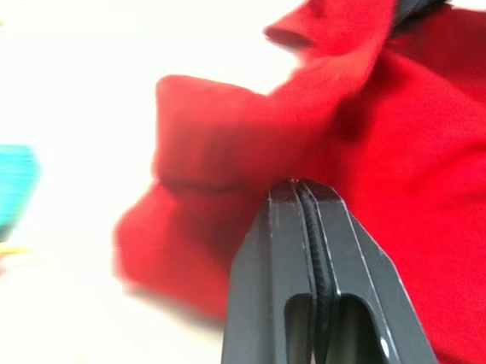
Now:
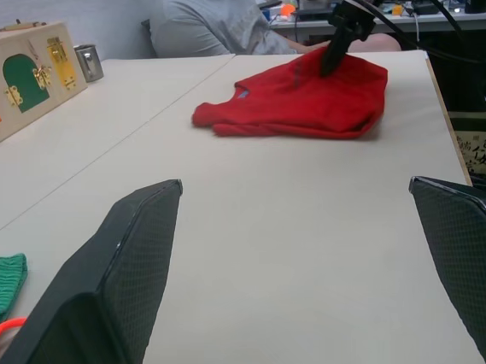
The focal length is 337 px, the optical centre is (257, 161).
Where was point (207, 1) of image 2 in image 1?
out of view
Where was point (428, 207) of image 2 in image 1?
on the gripper
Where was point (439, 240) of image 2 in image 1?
on the gripper
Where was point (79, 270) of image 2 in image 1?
on the gripper
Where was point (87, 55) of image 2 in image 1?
out of view
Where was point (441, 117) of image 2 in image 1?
out of view
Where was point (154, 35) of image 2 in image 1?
out of view
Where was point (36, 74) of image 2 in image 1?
out of view
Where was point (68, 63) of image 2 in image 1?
out of view
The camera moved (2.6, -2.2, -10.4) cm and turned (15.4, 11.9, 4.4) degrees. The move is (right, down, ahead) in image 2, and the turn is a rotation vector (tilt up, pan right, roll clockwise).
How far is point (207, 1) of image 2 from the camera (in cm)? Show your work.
Same point in image 1: out of view, so can't triangulate
Depth ≈ 89.4 cm
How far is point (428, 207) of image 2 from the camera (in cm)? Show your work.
Same point in image 1: it moves with the camera, so can't triangulate
Depth ≈ 9.2 cm
